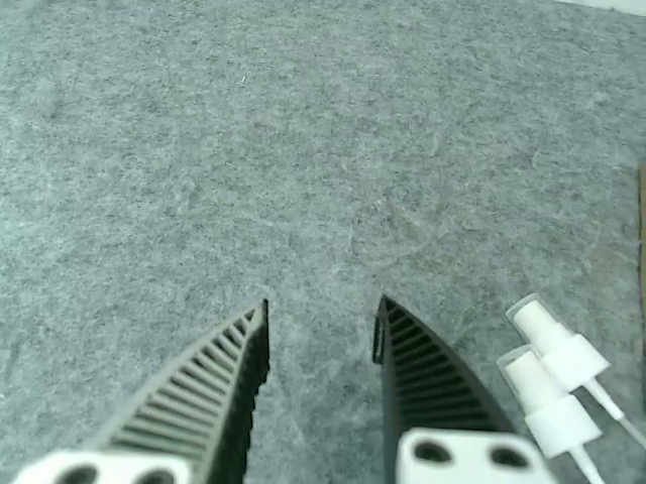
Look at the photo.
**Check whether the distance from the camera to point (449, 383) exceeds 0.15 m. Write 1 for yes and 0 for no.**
0

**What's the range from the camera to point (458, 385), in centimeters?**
About 9.8 cm

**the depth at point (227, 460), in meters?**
About 0.086 m

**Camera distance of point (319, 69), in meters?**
About 0.246 m

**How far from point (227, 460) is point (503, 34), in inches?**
About 10.5 in

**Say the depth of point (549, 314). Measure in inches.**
About 7.0 in

